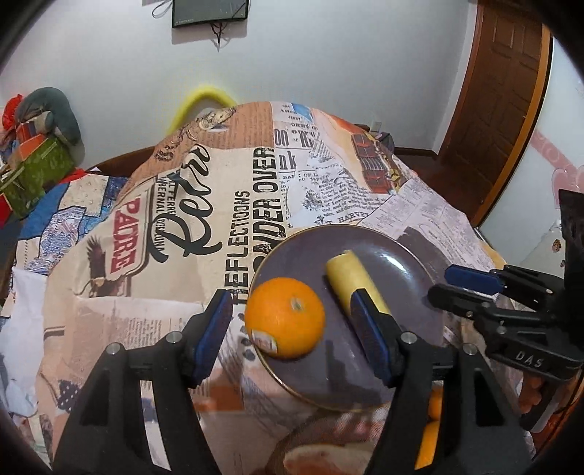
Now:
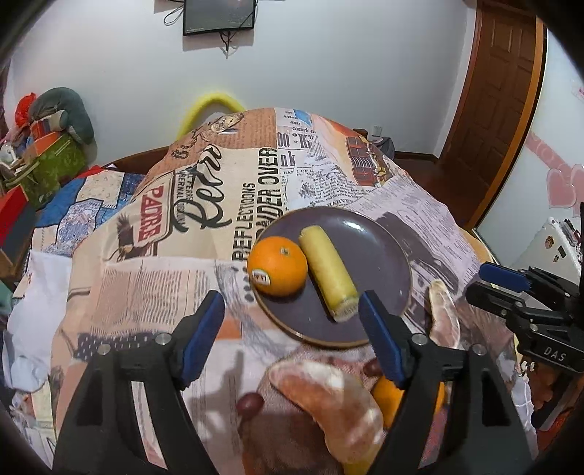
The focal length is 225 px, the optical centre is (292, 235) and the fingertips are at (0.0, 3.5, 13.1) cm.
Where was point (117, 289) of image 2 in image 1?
[91, 335]
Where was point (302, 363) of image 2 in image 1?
[326, 453]
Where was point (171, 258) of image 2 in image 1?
[147, 300]
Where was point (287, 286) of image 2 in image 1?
[298, 348]
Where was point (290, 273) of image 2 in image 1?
[303, 334]
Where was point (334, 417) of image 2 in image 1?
out of view
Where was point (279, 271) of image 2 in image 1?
[288, 333]
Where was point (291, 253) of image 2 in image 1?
[304, 307]
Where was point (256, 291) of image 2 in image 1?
[258, 350]
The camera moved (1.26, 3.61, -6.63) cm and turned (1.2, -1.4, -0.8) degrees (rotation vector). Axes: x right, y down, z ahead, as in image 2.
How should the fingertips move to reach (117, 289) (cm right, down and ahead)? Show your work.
Same point in image 1: (91, 335)
Lens distortion: too large to triangulate
Estimated depth ≈ 21.8 cm
Right of the camera ≈ -22.5 cm
Down from the camera ≈ 7.0 cm
Offset = (right, down, depth) − fingertips = (-22.5, 7.0, 21.8) − (0.0, 3.5, 13.1) = (-22.5, 3.5, 8.7) cm
Between the fingers? no
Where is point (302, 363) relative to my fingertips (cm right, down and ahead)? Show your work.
Same point in image 1: (326, 453)
Lens distortion: too large to triangulate
Estimated depth ≈ 14.8 cm
Right of the camera ≈ 0.7 cm
Down from the camera ≈ 9.5 cm
Offset = (right, down, depth) − fingertips = (0.7, 9.5, 14.8) − (0.0, 3.5, 13.1) = (0.7, 6.0, 1.7) cm
Between the fingers? no
